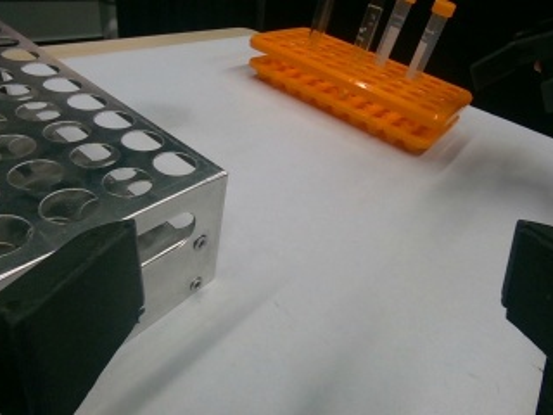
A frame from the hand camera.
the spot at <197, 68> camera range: 18 inches.
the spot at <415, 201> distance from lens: 12 inches.
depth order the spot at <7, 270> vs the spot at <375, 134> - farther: The spot at <375, 134>.
